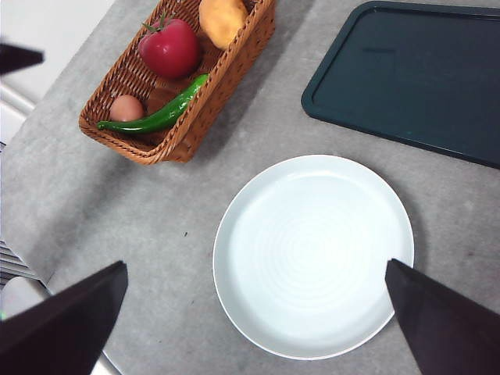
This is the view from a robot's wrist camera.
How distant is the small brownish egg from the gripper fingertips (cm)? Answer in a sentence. It measures 41.8 centimetres.
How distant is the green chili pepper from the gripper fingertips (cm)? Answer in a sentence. It measures 37.2 centimetres.
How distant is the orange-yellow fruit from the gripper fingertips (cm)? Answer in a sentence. It measures 39.3 centimetres.
